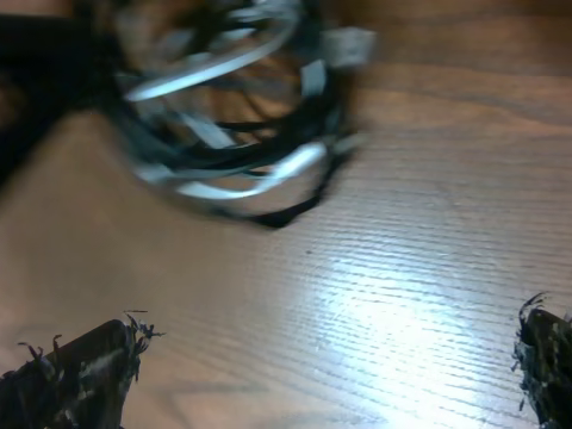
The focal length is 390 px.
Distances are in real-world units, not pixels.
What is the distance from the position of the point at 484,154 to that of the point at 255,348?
192 mm

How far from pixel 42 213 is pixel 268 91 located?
24.2 cm

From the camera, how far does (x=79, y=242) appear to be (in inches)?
13.03

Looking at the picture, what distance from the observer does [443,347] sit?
0.692 feet

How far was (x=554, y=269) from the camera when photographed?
0.18 m

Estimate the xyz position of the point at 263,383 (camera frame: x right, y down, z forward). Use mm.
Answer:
(-15, 119, 275)

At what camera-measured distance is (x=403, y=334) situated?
0.722ft

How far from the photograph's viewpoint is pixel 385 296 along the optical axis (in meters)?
0.22

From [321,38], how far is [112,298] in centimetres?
25.9

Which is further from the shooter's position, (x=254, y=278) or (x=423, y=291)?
(x=254, y=278)

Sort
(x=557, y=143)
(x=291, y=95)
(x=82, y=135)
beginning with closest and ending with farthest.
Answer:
(x=557, y=143) → (x=291, y=95) → (x=82, y=135)

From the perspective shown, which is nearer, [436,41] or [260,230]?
[436,41]

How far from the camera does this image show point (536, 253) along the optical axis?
0.589ft

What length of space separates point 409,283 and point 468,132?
0.283 ft

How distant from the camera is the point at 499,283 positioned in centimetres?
19.0

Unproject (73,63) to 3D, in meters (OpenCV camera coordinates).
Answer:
(-0.065, -0.046, 0.123)

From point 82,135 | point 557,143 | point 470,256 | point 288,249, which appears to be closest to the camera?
point 557,143

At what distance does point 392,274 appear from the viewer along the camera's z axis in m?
0.21

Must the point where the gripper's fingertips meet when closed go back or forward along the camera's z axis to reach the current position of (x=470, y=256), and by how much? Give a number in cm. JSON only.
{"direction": "forward", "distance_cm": 10.0}

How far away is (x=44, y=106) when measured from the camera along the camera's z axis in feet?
0.38

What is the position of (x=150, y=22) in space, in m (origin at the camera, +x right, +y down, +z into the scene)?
(-0.084, -0.120, 0.247)

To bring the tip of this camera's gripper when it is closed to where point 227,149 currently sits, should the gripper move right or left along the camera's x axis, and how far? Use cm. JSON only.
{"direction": "left", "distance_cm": 4.3}

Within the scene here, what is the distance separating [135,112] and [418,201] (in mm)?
189

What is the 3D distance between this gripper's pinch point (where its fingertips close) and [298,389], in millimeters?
188

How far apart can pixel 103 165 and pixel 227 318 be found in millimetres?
147

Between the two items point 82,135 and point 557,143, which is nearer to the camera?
point 557,143

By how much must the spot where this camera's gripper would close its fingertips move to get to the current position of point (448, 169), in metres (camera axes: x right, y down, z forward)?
(0.075, -0.057, 0.095)
